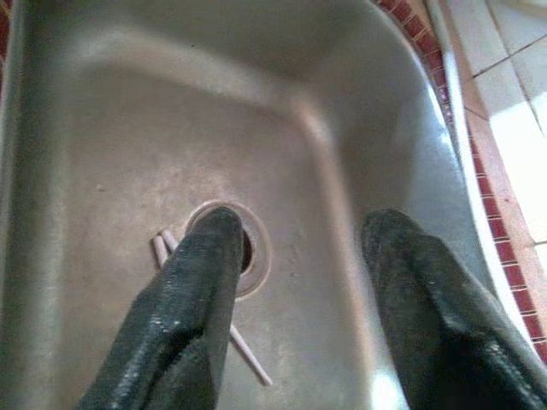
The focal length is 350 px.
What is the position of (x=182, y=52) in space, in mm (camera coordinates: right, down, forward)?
(-85, -140, 323)

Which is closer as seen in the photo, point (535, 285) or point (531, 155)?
point (535, 285)

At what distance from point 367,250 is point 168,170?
0.797 ft

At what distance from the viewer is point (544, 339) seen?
0.262 metres

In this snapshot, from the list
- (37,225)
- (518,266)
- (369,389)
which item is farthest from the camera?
(369,389)

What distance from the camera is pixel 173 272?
65mm

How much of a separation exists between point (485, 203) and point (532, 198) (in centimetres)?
8.4

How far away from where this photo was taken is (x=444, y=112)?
0.316m

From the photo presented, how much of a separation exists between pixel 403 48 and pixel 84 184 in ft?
1.018

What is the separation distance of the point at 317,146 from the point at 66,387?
0.324 m

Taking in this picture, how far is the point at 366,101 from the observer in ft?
1.216

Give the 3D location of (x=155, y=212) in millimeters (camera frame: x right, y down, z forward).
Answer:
(-96, 10, 284)

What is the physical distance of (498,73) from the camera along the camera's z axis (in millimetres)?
362

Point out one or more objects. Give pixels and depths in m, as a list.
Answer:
- toothbrushes [248,355]: 0.286 m

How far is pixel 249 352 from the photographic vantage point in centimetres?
28.8

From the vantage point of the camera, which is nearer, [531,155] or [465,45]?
[531,155]

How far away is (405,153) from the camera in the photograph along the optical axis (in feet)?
1.112

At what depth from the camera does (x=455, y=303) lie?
0.059 meters
